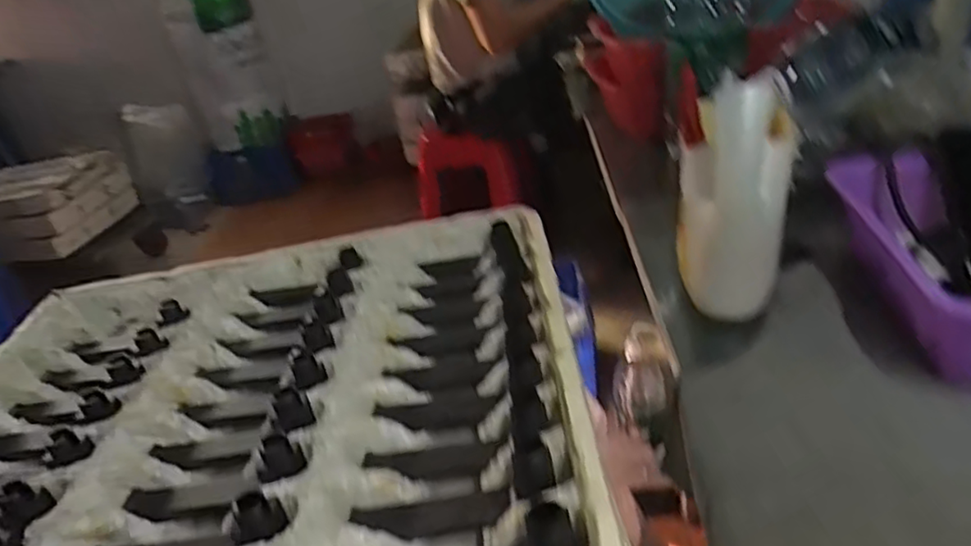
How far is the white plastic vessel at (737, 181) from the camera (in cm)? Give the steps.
Endpoints: (762, 72), (721, 321)
True size ≈ 21.7 cm
Size in the image = √((762 - 721)² + (321 - 72)²) = 252 px
Focal length ≈ 650 px
Distance from the camera = focal length · true size / size in the image = 650 · 21.7 / 252 = 56.0 cm
